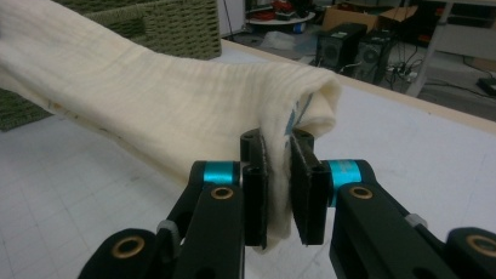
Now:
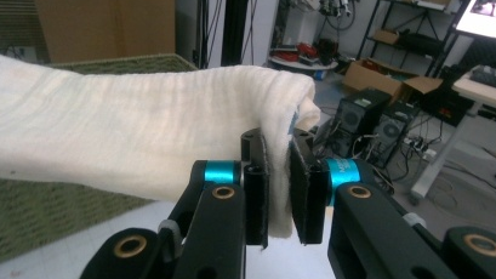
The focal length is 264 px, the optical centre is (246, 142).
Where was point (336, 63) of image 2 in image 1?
[313, 14]
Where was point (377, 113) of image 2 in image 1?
[355, 43]
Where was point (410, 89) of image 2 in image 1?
[387, 20]
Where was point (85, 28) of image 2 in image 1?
hidden
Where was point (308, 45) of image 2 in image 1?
[283, 1]
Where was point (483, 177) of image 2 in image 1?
[465, 86]
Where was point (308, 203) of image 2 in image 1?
on the gripper
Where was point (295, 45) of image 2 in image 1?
[269, 3]
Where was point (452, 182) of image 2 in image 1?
[437, 95]
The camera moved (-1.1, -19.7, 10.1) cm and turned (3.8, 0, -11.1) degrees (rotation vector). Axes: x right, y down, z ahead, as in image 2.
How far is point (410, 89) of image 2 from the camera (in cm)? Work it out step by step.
Match in image 1: (387, 20)
Lens distortion: small
Corrected for the turn = (387, 20) rotated by (-3.8, 0, 11.1) degrees = (402, 69)
Shift in y = 69 − 89 = -20 px
Pixels from centre = 69 − 142 = -73 px
Depth = (focal length × move down − pixels from centre × move ahead) / shift = (264 × (-19.7) − (-73) × 10.1) / (-20) = (-5200.8 − (-737.3)) / (-20) = -4463.5 / (-20) = 223.2 cm
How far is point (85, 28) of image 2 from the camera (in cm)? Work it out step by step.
Match in image 1: hidden, so can't triangulate
Depth ≈ 149.6 cm
